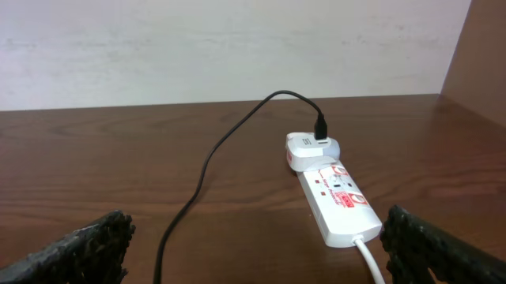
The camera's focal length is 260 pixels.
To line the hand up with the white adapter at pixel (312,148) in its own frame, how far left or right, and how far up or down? Right 8.2 cm and down 8.2 cm.
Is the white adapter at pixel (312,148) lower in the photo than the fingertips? No.
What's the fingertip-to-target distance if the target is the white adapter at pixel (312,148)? 26.4 cm.
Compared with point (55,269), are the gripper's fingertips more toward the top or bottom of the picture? Top.
